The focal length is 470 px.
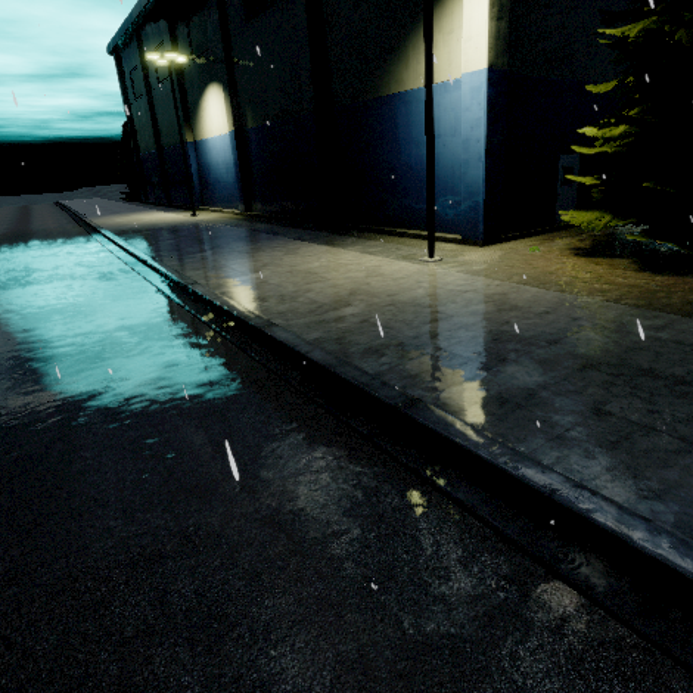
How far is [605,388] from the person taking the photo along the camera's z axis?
209 inches

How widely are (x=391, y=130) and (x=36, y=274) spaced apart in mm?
13539

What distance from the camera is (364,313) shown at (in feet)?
28.4

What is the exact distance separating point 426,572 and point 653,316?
6272 mm

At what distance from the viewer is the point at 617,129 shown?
11338mm

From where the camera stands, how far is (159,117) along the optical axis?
43.2 metres

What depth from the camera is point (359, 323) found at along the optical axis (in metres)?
8.14

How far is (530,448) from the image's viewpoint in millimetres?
4366

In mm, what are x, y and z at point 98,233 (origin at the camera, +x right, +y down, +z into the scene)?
(-13466, -6191, 26152)

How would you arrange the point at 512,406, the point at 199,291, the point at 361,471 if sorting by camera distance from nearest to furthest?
the point at 361,471
the point at 512,406
the point at 199,291

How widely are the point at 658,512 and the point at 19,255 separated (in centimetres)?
2390

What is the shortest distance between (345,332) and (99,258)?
1450 cm

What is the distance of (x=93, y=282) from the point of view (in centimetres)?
1426

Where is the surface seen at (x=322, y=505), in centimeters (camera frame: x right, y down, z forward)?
(-21, 141, 431)

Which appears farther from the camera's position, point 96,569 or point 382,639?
point 96,569

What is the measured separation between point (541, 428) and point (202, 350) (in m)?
5.72

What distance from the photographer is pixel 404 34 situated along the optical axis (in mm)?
16072

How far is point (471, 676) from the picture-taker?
9.23 feet

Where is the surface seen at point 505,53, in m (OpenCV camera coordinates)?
(4.73, -8.73, 13.43)

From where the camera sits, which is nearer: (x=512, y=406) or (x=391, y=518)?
(x=391, y=518)

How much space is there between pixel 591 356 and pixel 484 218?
9672mm

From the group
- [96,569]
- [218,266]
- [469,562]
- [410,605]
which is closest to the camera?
[410,605]

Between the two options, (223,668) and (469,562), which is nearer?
(223,668)
